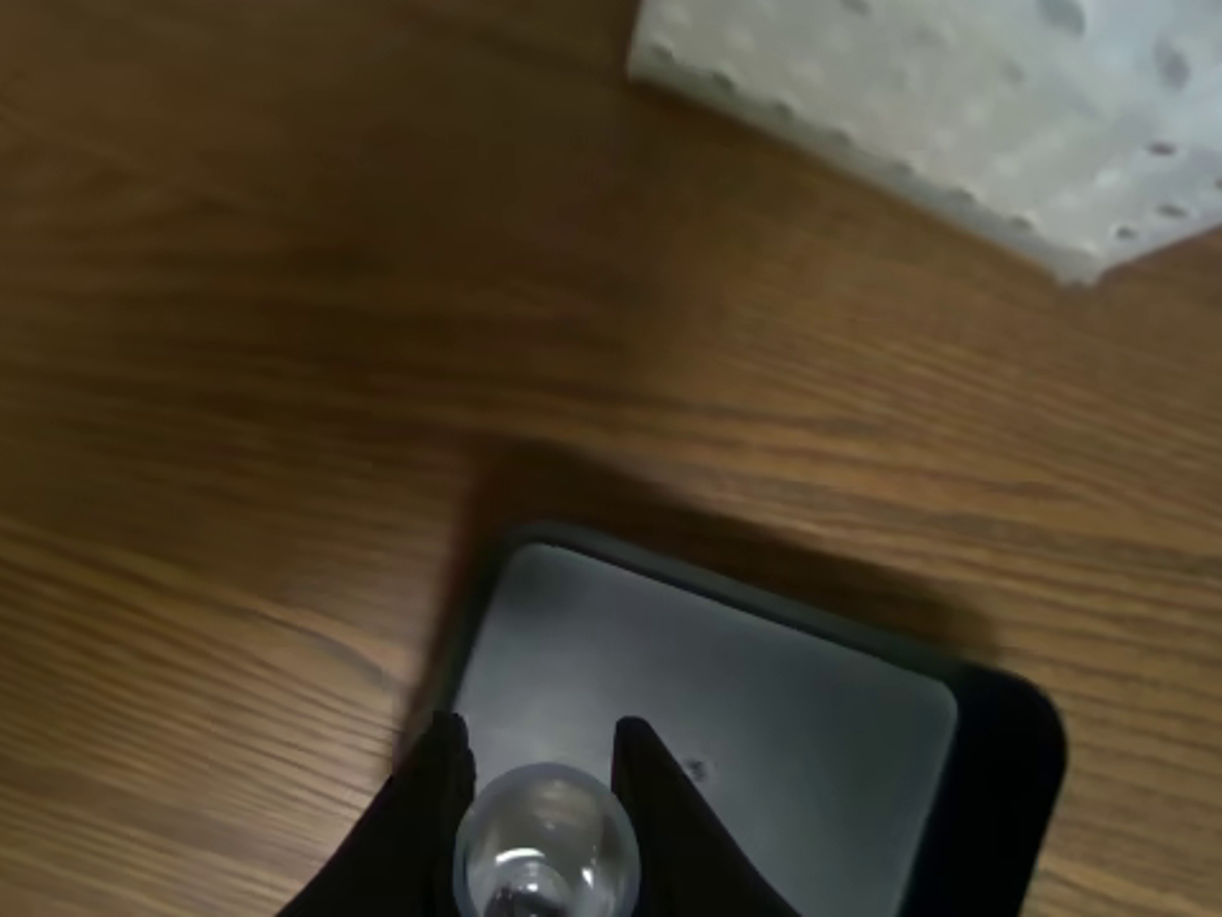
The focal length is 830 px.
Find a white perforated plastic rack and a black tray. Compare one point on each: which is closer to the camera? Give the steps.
White perforated plastic rack: at (1090, 126), depth ≈ 21.8 cm
Black tray: at (869, 752), depth ≈ 27.4 cm
Compare the depths: 21.8 < 27.4
Answer: white perforated plastic rack
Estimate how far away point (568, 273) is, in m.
0.283
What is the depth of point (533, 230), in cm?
28.4
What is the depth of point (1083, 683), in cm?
28.4
